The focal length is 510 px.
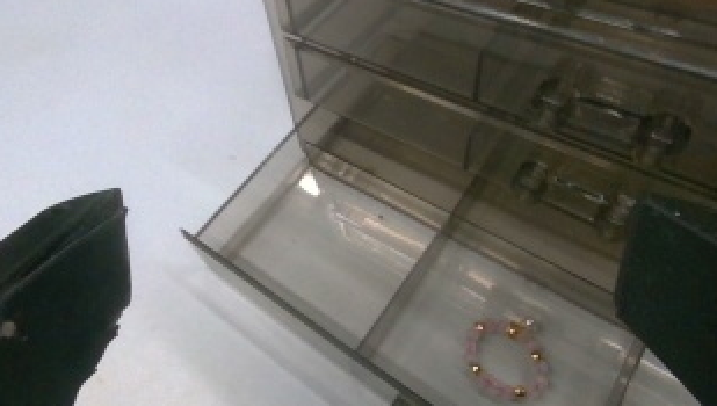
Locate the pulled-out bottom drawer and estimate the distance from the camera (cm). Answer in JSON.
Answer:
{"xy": [409, 302], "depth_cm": 19.6}

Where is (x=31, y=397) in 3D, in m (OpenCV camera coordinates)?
(-0.041, 0.024, 0.061)

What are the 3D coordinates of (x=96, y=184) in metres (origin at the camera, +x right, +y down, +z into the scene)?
(-0.132, -0.009, 0.244)

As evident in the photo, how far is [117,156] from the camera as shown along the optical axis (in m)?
0.254

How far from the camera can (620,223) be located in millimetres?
147

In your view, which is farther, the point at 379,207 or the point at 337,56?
the point at 379,207

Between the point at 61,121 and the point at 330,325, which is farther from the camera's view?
the point at 61,121

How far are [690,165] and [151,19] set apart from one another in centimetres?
31.5

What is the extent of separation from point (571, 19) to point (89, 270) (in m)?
0.117

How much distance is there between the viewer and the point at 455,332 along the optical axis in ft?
0.617

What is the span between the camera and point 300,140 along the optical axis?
0.219 meters

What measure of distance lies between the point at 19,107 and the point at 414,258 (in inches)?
9.86

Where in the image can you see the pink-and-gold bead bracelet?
[509,360]

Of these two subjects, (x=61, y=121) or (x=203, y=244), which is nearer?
(x=203, y=244)

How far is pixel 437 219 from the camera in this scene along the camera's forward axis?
21.5 centimetres

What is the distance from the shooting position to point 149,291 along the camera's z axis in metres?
0.208

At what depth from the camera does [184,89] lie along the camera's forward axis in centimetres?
27.9

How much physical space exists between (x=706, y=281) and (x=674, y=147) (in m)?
0.061

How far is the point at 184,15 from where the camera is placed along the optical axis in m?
0.322
